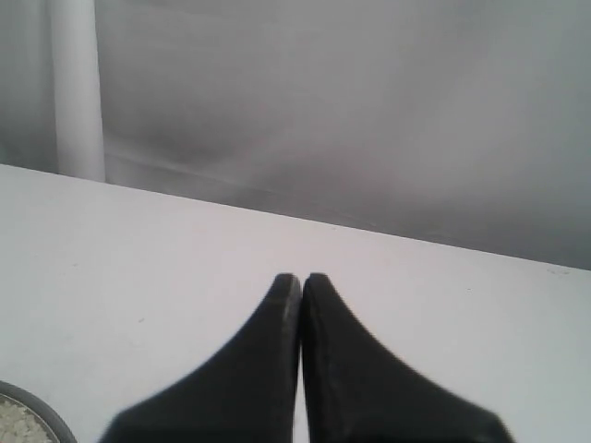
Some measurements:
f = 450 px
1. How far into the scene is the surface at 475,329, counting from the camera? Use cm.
Maybe 43.2 cm.
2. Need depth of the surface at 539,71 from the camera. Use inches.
Roughly 21.8 in.
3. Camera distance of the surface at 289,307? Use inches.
Roughly 4.0 in.
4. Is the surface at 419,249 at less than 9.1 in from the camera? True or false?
false
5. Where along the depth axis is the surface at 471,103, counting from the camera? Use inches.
23.1 in, roughly.
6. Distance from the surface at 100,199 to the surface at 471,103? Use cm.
Straight line: 49.3 cm.
